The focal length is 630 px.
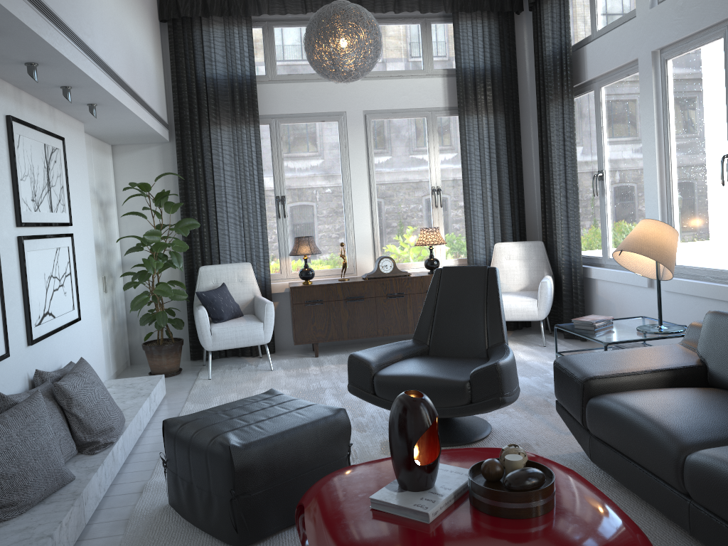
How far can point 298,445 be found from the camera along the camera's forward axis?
236 centimetres

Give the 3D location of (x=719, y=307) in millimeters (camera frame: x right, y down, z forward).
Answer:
(2069, 348, 3670)

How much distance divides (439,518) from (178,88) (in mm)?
4526

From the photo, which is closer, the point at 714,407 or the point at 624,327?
the point at 714,407

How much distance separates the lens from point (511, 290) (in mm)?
5598

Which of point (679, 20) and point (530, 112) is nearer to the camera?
point (679, 20)

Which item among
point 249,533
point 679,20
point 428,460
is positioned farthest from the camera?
point 679,20

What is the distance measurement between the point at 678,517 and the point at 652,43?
3.12 metres

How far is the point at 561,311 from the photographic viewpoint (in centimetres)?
549

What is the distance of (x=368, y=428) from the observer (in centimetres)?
338

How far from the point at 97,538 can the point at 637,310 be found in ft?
12.1

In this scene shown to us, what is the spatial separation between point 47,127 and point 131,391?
1648 millimetres

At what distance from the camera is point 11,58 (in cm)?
260

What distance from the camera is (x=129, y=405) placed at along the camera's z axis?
361cm

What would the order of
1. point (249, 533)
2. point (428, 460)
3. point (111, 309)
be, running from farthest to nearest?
point (111, 309), point (249, 533), point (428, 460)

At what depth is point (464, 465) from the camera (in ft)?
6.76

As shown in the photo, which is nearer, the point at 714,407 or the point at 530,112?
the point at 714,407

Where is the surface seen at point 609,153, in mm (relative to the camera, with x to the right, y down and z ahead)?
(1879, -723, 4819)

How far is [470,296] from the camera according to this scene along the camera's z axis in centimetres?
350

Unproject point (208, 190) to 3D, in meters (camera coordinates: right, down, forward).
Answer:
(-1.32, -0.49, 5.35)

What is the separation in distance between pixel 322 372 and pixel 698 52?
10.7 ft

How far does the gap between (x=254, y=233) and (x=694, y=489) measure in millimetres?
4084

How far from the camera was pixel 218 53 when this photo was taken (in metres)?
5.31
